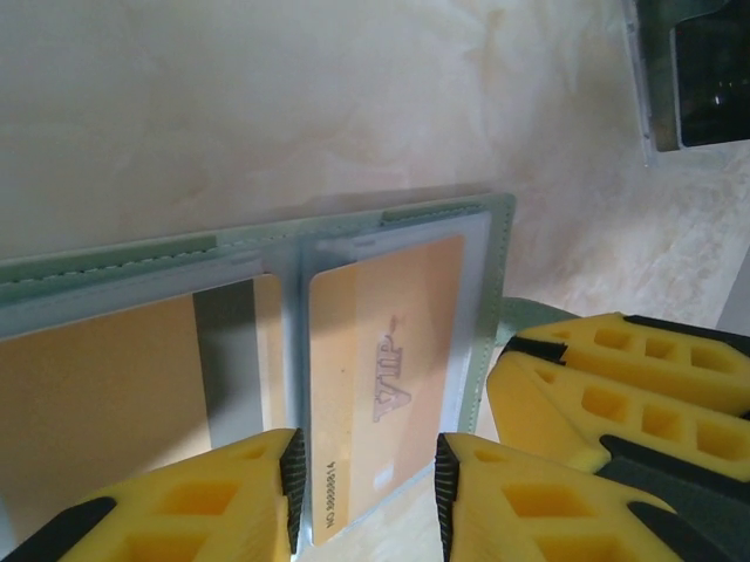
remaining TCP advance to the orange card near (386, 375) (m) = 0.037
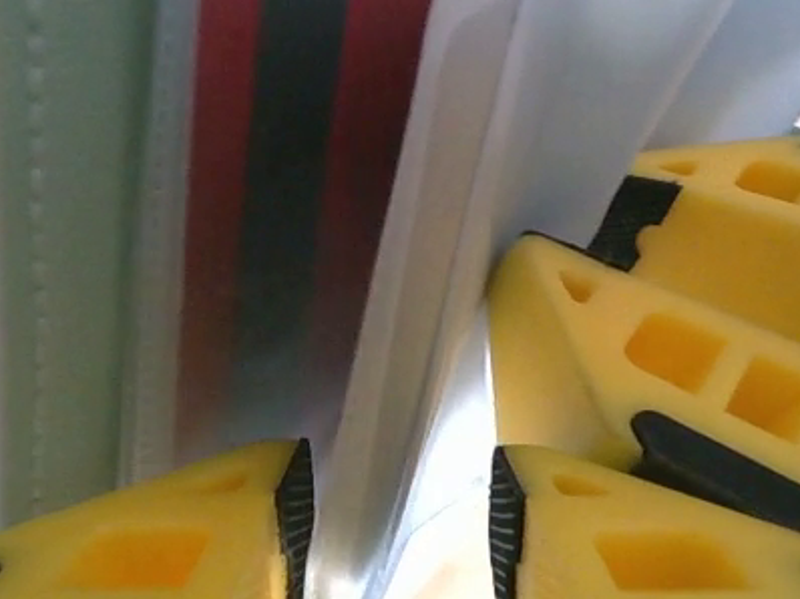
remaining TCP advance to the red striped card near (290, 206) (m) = 0.011
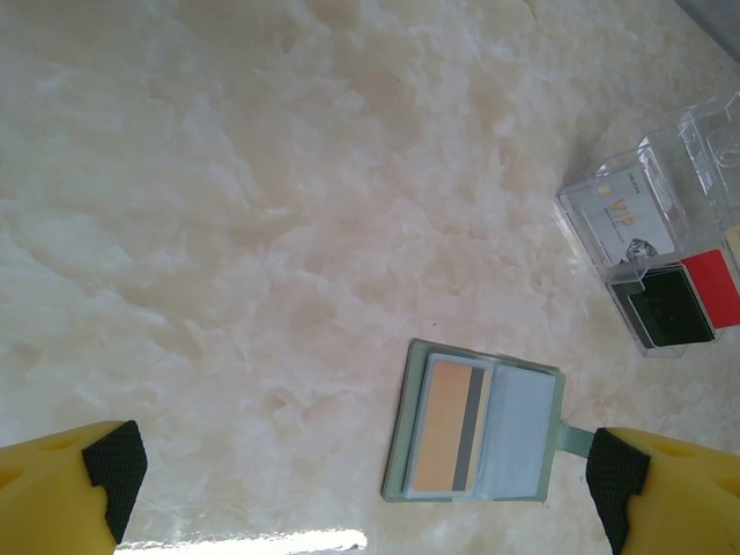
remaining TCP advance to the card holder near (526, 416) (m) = 0.199
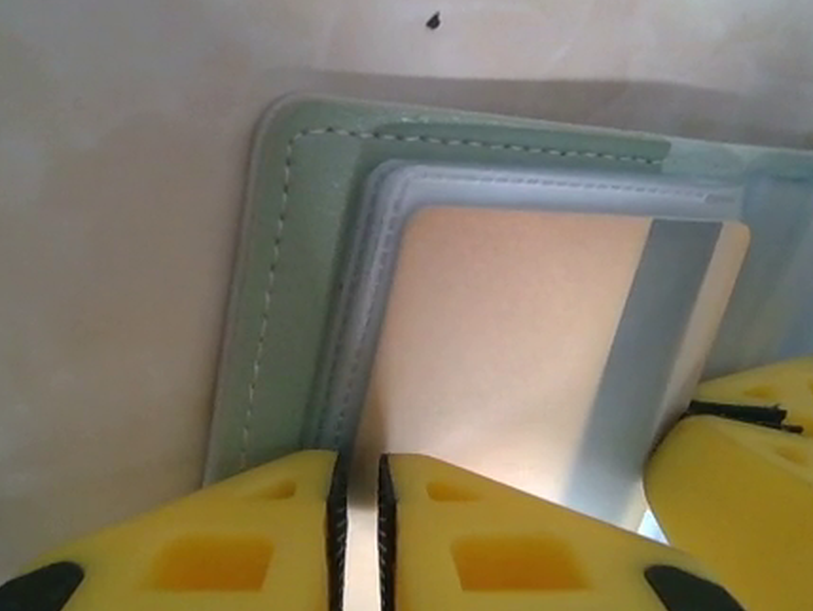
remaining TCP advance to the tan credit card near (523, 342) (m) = 0.014
